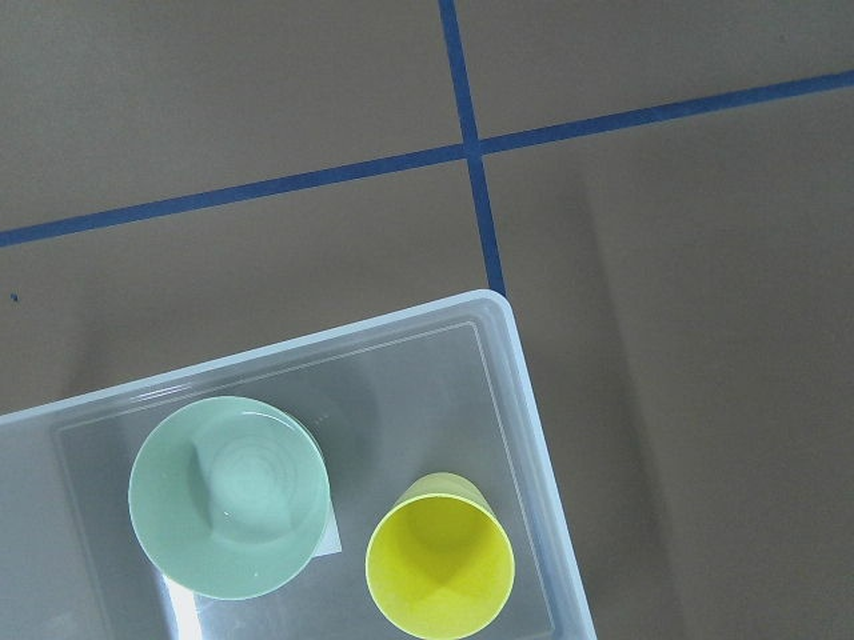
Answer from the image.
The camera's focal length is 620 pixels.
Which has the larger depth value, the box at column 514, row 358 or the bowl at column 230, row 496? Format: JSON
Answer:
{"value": "bowl"}
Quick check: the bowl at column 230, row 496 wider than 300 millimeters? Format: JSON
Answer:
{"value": false}
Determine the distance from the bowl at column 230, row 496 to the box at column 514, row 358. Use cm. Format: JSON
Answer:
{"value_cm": 21.4}
